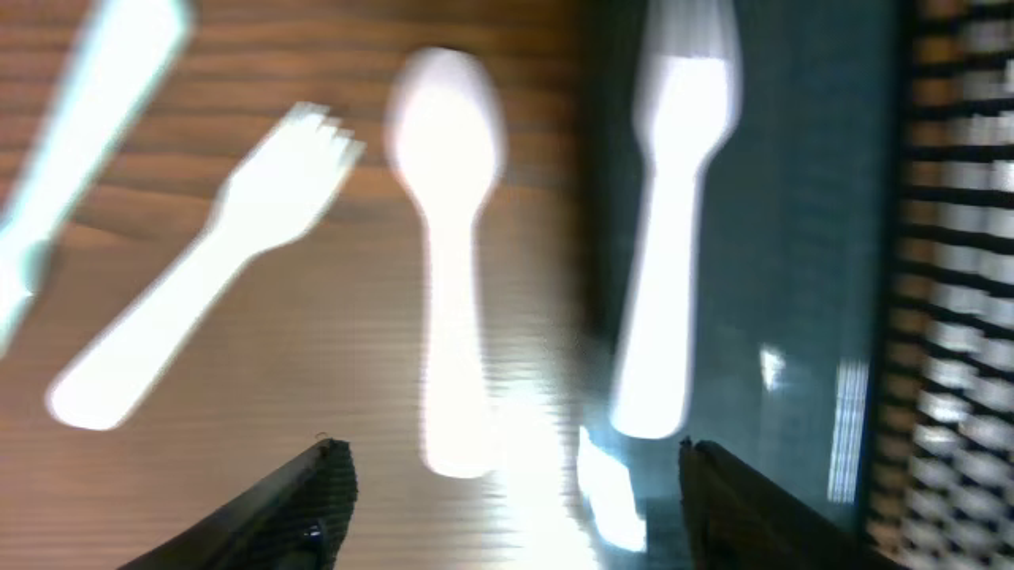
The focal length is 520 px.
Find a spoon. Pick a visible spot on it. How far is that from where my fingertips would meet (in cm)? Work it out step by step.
Where the fingertips would meet: pixel (505, 467), depth: about 9.5 cm
Spoon: pixel (446, 132), depth: about 17.5 cm
Forward = object depth - fingertip depth = 17.5 - 9.5 = 8.0 cm
Right of the fingertips: about -2.1 cm
Down from the fingertips: about -8.6 cm
Total distance = sqrt(forward^2 + right^2 + down^2) = sqrt(8.0^2 + (-2.1)^2 + (-8.6)^2) = 11.9 cm
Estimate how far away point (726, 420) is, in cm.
20.5
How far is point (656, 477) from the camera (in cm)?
21.3
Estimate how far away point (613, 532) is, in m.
0.221
